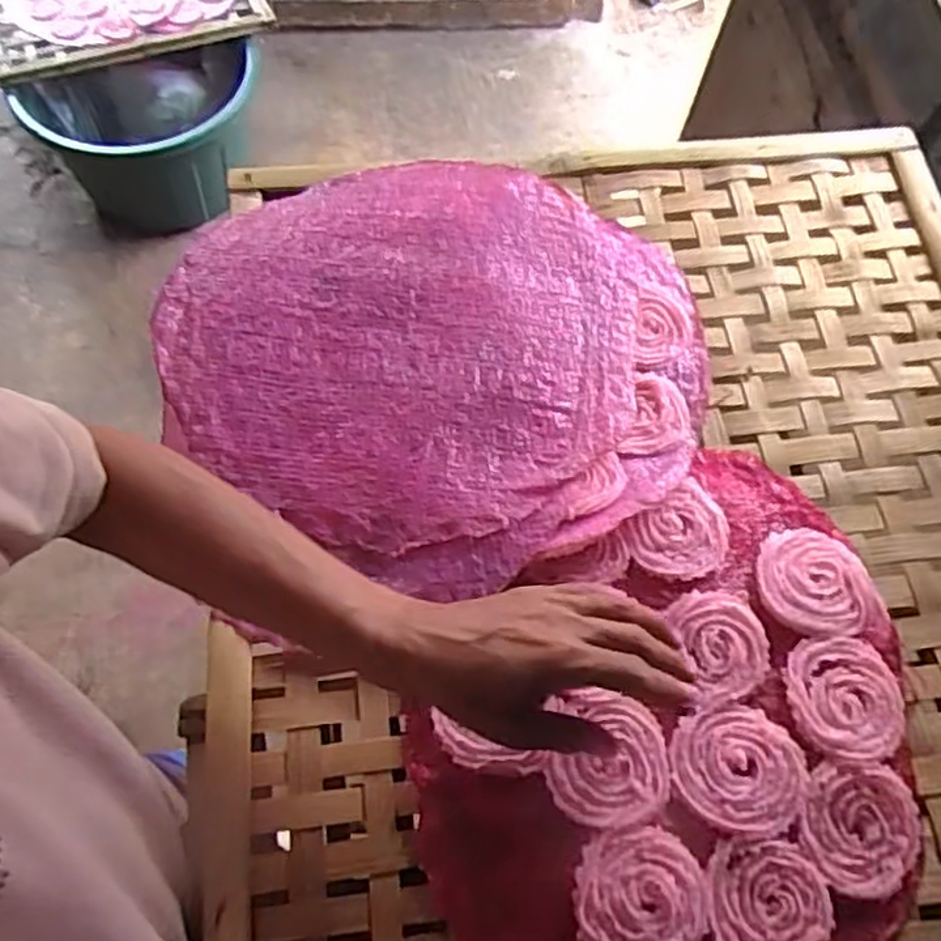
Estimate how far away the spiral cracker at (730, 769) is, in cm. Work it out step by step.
Endpoints: (671, 769), (807, 769)
Real size ~ 8.4 cm
Size in pixels = 807 - 671 = 136 px
Focal length ~ 810 px
Depth = focal length * real size / size in pixels = 810 * 8.4 / 136 = 50.0 cm
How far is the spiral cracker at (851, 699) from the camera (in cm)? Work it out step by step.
Endpoints: (844, 637), (844, 759)
Real size ~ 7.8 cm
Size in pixels = 759 - 637 = 122 px
Depth = focal length * real size / size in pixels = 810 * 7.8 / 122 = 51.8 cm
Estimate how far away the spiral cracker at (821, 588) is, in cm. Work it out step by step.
Endpoints: (757, 586), (875, 586)
Real size ~ 7.9 cm
Size in pixels = 875 - 757 = 118 px
Depth = focal length * real size / size in pixels = 810 * 7.9 / 118 = 54.2 cm
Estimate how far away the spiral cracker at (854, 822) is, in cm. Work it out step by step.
Endpoints: (858, 765), (858, 899)
Real size ~ 8.1 cm
Size in pixels = 899 - 765 = 134 px
Depth = focal length * real size / size in pixels = 810 * 8.1 / 134 = 49.0 cm
